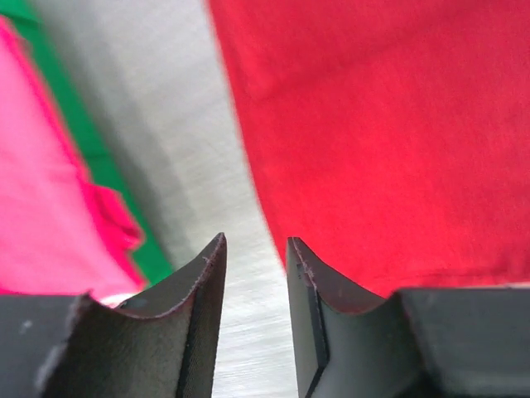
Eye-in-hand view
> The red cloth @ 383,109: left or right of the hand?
Right for the red cloth @ 383,109.
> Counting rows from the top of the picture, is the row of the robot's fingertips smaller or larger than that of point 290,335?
The row number is smaller for the robot's fingertips.
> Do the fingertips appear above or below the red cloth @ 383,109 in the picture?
The fingertips appear below the red cloth @ 383,109 in the picture.
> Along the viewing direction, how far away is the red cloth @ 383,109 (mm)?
I'd say 228 mm.
